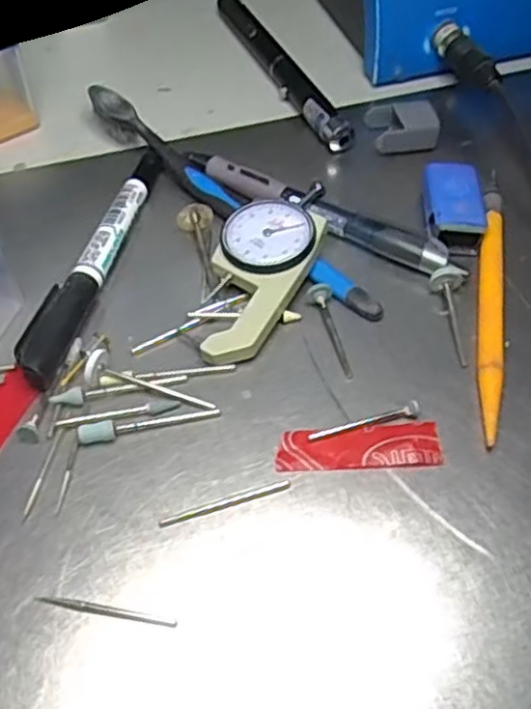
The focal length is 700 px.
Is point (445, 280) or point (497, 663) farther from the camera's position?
point (445, 280)

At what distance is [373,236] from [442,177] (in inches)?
1.67

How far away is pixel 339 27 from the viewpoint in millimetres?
415

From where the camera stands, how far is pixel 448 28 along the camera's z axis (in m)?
0.36

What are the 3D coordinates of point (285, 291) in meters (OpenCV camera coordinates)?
(0.008, -0.024, 0.268)

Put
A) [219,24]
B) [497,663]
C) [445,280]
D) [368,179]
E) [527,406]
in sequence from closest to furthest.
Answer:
1. [497,663]
2. [527,406]
3. [445,280]
4. [368,179]
5. [219,24]

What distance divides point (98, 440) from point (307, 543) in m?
0.08

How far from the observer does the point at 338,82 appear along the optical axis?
0.40m

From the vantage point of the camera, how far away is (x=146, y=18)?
1.362 feet

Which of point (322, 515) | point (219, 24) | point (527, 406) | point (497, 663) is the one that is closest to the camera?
point (497, 663)

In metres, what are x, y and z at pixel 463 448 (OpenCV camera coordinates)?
(0.068, 0.032, 0.236)

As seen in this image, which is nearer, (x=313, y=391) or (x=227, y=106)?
(x=313, y=391)

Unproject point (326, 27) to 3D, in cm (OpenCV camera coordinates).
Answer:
(3.6, -19.1, 41.8)

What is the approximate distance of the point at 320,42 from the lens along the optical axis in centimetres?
41.5

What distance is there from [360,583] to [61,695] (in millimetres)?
91

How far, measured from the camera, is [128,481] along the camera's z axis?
0.750 ft

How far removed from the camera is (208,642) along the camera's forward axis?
7.69 inches

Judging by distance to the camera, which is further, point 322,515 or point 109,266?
point 109,266

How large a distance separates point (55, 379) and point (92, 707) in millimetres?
112

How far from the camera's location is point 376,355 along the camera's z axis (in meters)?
0.26

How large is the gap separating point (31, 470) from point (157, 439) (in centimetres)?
4.3

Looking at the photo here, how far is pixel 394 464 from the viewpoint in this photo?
0.23 meters

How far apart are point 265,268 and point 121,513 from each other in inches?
4.23
